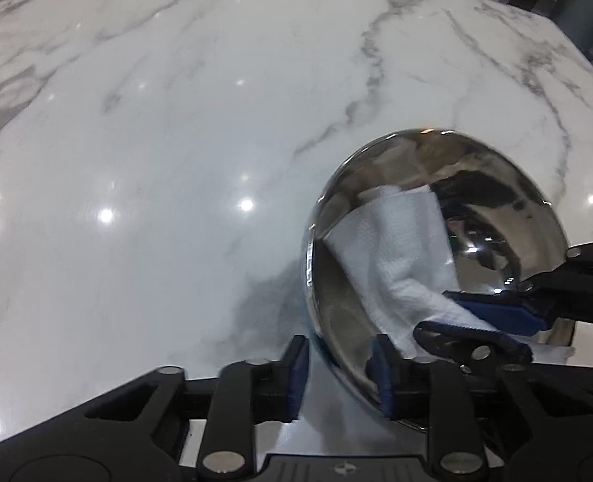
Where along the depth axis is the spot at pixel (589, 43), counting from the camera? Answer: Roughly 133.2 cm from the viewpoint.
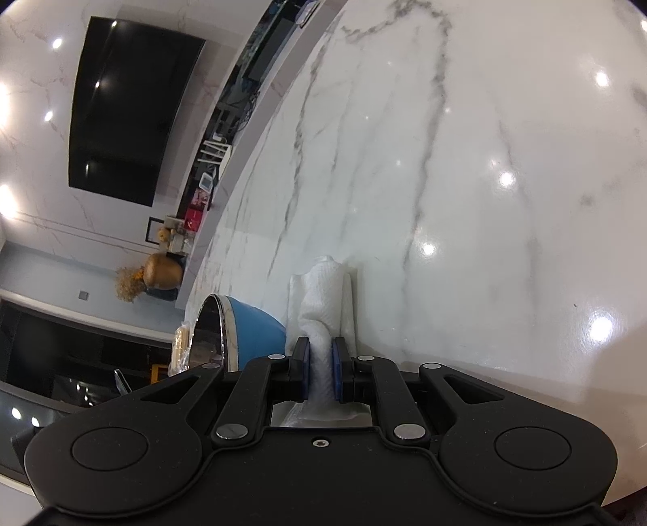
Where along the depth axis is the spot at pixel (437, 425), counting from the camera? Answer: Roughly 6.9 cm from the viewpoint.
